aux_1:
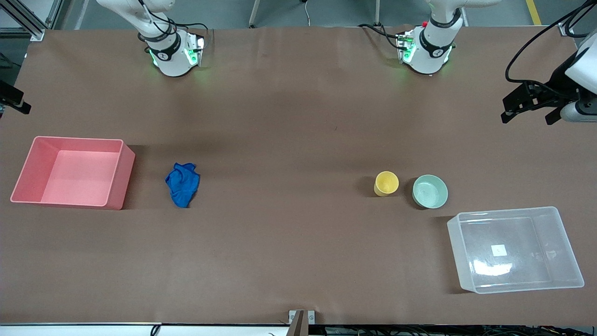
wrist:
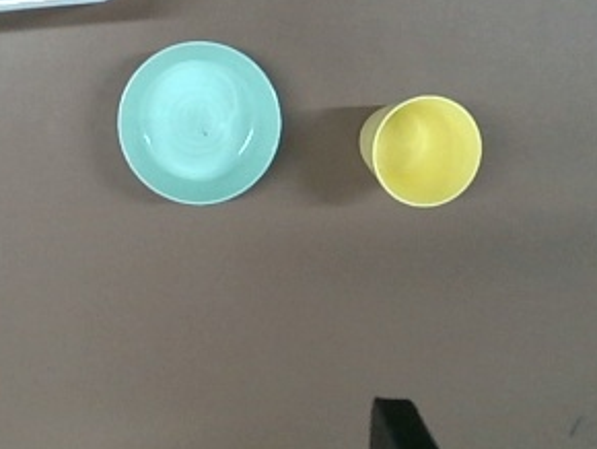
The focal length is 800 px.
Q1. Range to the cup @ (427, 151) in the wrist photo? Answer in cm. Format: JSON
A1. {"result_cm": 60.9}

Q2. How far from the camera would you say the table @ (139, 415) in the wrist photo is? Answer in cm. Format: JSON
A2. {"result_cm": 65.5}

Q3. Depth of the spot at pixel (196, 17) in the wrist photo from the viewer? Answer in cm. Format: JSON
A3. {"result_cm": 60.2}

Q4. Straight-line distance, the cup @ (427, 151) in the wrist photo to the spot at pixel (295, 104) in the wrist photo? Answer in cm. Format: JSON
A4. {"result_cm": 10.6}

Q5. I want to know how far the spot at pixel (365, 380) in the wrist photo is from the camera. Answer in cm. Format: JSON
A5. {"result_cm": 67.9}

